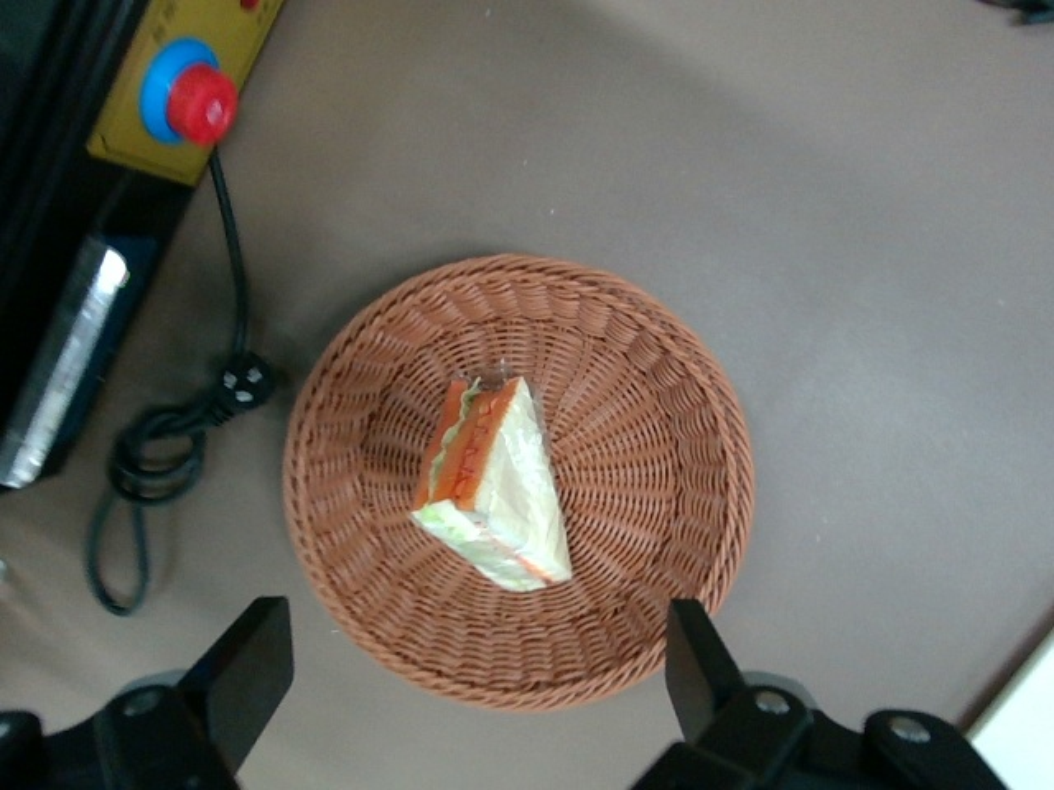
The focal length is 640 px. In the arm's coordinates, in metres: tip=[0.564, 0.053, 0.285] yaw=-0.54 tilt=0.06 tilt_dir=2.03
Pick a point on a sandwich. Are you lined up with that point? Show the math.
Sandwich: pixel (496, 484)
Going straight down, the gripper lands at: (527, 445)
Offset right in the image ≈ -0.015 m
Offset up in the image ≈ -0.012 m
Image right, in the arm's axes = (cos(yaw), sin(yaw)) = (cos(-0.54), sin(-0.54)) = (0.858, -0.514)
Image up, in the arm's axes = (-sin(yaw), cos(yaw)) = (0.514, 0.858)
Move = offset right × image right + offset up × image up = -0.015 × (0.858, -0.514) + (-0.012) × (0.514, 0.858) = (-0.019, -0.003) m
Goal = tip + move = (0.564, 0.053) + (-0.019, -0.003) = (0.545, 0.050) m
Distance to move = √((-0.019)² + (-0.003)²) = 0.019 m
Lined up (within 0.02 m)? 0.019 < 0.02, so yes
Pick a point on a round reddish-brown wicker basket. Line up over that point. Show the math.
Round reddish-brown wicker basket: pixel (659, 364)
Going straight down, the gripper lands at: (527, 445)
Offset right in the image ≈ 0.081 m
Offset up in the image ≈ 0.044 m
Image right, in the arm's axes = (cos(yaw), sin(yaw)) = (cos(-0.54), sin(-0.54)) = (0.858, -0.514)
Image up, in the arm's axes = (-sin(yaw), cos(yaw)) = (0.514, 0.858)
Move = offset right × image right + offset up × image up = 0.081 × (0.858, -0.514) + 0.044 × (0.514, 0.858) = (0.092, -0.004) m
Goal = tip + move = (0.564, 0.053) + (0.092, -0.004) = (0.656, 0.049) m
Distance to move = √(0.092² + (-0.004)²) = 0.092 m
Lined up to begin with (within 0.02 m)? 0.092 ≥ 0.02, so no
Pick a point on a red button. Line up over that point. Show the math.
Red button: pixel (195, 102)
Going straight down, the gripper lands at: (527, 445)
Offset right in the image ≈ -0.176 m
Offset up in the image ≈ 0.192 m
Image right, in the arm's axes = (cos(yaw), sin(yaw)) = (cos(-0.54), sin(-0.54)) = (0.858, -0.514)
Image up, in the arm's axes = (-sin(yaw), cos(yaw)) = (0.514, 0.858)
Move = offset right × image right + offset up × image up = -0.176 × (0.858, -0.514) + 0.192 × (0.514, 0.858) = (-0.052, 0.255) m
Goal = tip + move = (0.564, 0.053) + (-0.052, 0.255) = (0.512, 0.308) m
Distance to move = √((-0.052)² + 0.255²) = 0.260 m
Lined up to begin with (within 0.02 m)? 0.260 ≥ 0.02, so no
